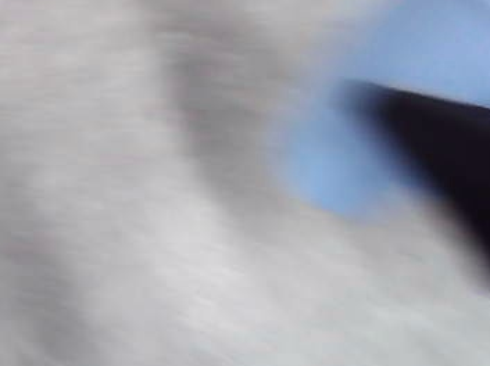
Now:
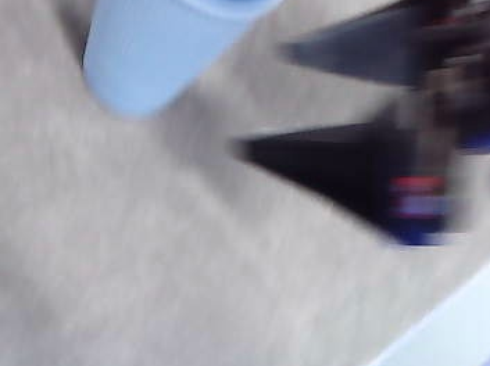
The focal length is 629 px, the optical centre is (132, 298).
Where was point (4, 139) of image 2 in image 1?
[55, 215]
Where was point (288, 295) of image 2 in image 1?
out of view
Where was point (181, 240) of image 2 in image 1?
[228, 347]
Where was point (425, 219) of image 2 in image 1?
moved
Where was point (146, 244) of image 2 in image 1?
[190, 348]
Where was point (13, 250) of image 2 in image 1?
[46, 340]
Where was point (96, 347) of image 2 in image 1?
out of view
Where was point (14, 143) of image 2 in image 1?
[64, 220]
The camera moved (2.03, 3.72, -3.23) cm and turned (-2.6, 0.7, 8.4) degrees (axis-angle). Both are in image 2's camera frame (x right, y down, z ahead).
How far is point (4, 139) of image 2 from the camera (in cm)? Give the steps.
Same point in image 1: (55, 215)
Lens distortion: small
Corrected for the turn = (55, 215) rotated by (2.6, -0.7, -8.4) degrees = (33, 199)
Disparity in y = 199 - 139 = 60 px
Pixels from centre = 199 - 298 = -99 px
Depth = (focal length * move down - pixels from centre * move ahead) / disparity = (629 * 3.72 - (-99) * (-3.23)) / 60 = (2339.88 - 319.77) / 60 = 2020.11 / 60 = 33.7 cm
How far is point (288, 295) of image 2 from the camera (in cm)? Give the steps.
Same point in image 1: out of view, so can't triangulate
Depth by eye ≈ 37.8 cm
